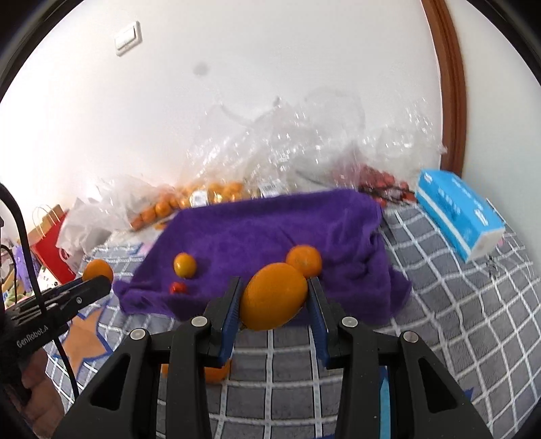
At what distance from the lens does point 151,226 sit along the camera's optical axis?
430 millimetres

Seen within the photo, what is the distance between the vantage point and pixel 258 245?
306 mm

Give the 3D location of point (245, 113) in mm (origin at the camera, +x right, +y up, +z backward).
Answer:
(-64, 258, -410)

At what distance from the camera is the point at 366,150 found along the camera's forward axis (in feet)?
1.275

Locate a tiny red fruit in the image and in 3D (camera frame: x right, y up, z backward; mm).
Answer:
(178, 287), at (-122, -73, -236)

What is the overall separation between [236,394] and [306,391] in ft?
0.211

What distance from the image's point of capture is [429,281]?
0.190 m

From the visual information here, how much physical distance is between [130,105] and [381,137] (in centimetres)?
63.0

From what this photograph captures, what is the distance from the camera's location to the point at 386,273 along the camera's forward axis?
0.187 meters

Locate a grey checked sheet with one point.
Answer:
(440, 321)

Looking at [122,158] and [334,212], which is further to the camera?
[122,158]

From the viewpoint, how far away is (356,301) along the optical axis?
6.83 inches

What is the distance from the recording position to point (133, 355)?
0.051 m

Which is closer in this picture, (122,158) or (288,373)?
(288,373)

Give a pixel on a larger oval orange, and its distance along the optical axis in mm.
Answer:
[274,302], 97 mm

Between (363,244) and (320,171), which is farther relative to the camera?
(320,171)

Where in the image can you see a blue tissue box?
(463, 216)

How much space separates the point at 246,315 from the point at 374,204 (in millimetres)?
213

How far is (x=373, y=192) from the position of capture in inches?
13.07

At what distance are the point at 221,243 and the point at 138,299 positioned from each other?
158 millimetres

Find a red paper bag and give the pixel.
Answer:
(51,247)

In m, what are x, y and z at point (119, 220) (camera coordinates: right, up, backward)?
(-0.345, 0.021, -0.369)

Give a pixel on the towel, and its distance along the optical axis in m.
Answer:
[271,223], 0.342 m
